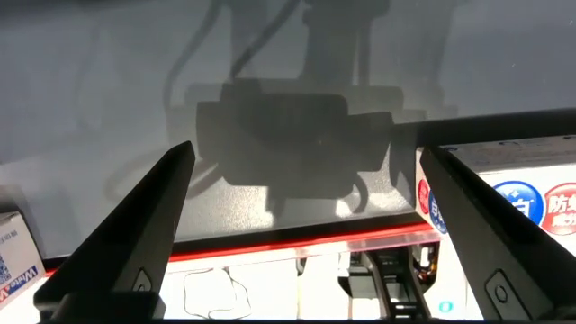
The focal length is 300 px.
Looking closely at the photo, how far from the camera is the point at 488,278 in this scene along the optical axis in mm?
87

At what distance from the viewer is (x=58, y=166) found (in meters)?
0.161

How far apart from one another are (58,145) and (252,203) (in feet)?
0.359

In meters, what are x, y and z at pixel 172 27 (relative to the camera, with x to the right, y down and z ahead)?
(-0.054, -0.064, 0.133)

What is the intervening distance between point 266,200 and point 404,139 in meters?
0.083

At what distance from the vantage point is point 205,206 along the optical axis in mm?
174

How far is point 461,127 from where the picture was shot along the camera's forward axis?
149mm

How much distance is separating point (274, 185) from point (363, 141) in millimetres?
54

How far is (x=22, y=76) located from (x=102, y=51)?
1.71 inches

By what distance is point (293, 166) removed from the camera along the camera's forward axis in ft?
0.522

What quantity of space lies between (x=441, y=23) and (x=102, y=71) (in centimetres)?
16.0

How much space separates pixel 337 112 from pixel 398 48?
0.130 feet

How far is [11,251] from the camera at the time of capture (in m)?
0.158

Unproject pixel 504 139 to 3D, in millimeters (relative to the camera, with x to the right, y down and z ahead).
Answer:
(111, -14, 151)

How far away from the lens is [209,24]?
0.436 ft

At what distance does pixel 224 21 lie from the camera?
0.435ft

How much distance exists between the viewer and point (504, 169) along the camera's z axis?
4.88 inches

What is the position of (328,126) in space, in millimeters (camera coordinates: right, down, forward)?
(20, -21, 149)
